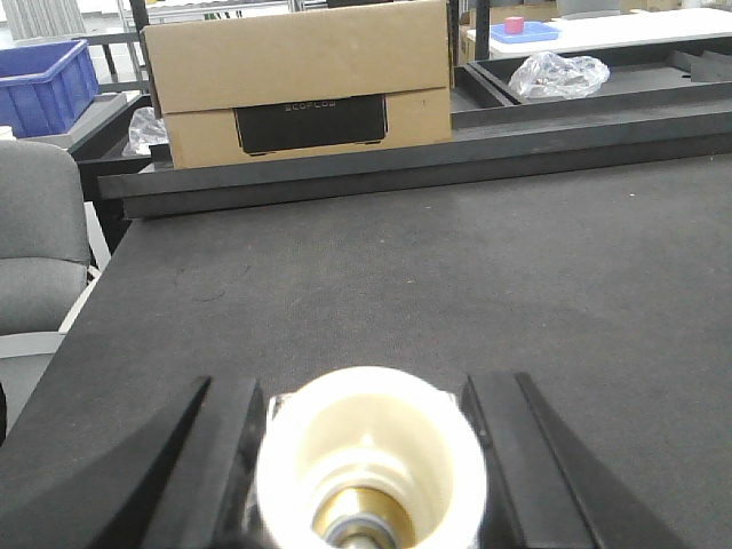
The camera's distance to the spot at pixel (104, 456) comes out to 8.7 cm.
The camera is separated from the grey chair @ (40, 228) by 112.3 cm.
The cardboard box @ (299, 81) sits 87.7 cm from the camera.
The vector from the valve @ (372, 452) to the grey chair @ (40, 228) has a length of 120.1 cm.
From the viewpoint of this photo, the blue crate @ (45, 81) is 135.9 cm away.
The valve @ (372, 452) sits 10.1 cm from the camera.
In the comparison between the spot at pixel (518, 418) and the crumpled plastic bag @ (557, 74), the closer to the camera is the spot at pixel (518, 418).
